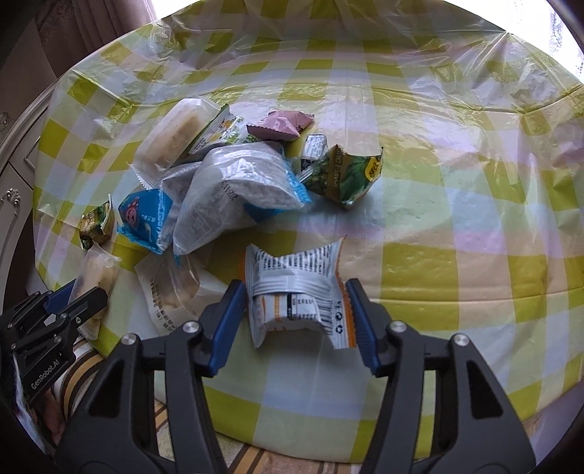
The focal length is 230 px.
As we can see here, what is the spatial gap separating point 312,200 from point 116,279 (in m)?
0.178

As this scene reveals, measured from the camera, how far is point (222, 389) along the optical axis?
0.333 ft

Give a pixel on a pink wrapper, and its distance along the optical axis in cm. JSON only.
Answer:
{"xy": [279, 126], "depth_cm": 15.2}

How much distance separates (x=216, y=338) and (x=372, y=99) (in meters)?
0.268

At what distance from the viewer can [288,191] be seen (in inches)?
4.26

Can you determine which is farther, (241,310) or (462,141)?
(462,141)

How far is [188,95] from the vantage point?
291mm

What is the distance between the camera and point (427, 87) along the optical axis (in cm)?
23.4

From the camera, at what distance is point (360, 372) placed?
100 millimetres

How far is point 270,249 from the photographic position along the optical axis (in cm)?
14.2

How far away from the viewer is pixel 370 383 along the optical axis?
0.096 metres

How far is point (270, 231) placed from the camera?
0.149 m

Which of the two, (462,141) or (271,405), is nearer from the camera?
(271,405)

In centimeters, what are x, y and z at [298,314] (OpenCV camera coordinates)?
(0.2, 3.8, 9.4)

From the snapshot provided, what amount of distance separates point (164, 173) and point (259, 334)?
116 millimetres

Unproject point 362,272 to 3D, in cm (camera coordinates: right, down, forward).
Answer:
(4.0, 2.7, 12.8)

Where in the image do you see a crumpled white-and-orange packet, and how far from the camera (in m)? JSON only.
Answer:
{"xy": [298, 292], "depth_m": 0.098}

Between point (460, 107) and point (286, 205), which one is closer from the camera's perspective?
point (286, 205)

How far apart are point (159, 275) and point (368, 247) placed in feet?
0.447
